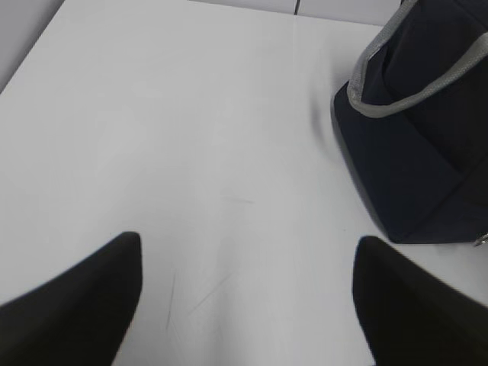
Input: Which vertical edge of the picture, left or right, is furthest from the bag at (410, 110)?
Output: Left
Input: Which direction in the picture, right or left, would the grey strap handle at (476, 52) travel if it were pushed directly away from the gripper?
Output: Right
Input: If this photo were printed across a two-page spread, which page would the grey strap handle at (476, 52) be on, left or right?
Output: Right
